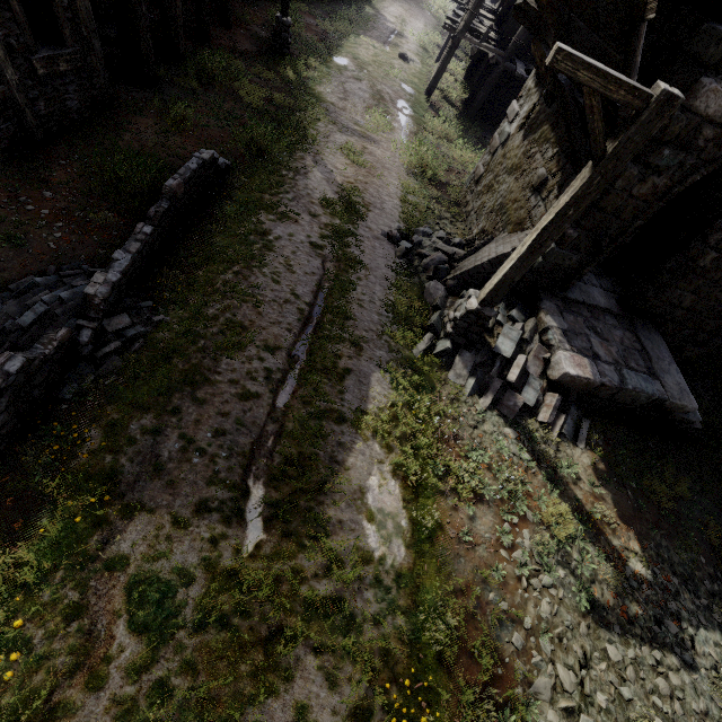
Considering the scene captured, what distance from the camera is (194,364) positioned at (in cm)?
524

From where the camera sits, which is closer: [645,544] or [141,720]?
[141,720]

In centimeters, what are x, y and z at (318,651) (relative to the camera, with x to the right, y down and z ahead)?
(-44, 301, 374)

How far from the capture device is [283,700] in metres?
3.43

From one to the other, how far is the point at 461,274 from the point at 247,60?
40.7ft

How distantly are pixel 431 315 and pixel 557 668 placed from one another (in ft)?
19.8

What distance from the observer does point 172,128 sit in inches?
352

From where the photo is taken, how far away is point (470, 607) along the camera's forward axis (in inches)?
179

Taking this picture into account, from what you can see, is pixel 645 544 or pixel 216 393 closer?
pixel 216 393

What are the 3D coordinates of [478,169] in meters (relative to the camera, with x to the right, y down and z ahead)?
(3.73, -6.05, 11.43)

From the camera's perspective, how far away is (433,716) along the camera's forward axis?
3.72 meters

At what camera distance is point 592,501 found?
20.9 ft

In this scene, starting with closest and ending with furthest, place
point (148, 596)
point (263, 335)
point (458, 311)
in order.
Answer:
1. point (148, 596)
2. point (263, 335)
3. point (458, 311)

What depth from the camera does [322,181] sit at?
9734mm

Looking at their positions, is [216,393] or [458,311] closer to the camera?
[216,393]

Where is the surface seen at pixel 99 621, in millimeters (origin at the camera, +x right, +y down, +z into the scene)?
(-2405, 2394, 3324)

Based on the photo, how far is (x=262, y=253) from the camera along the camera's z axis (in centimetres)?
718

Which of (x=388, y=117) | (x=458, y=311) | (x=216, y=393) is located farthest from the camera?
(x=388, y=117)

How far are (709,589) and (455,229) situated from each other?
9.81 metres

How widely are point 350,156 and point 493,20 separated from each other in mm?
17603

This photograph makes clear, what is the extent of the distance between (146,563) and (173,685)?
1.08 meters

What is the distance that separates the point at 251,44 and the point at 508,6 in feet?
49.5

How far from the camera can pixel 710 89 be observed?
5039mm
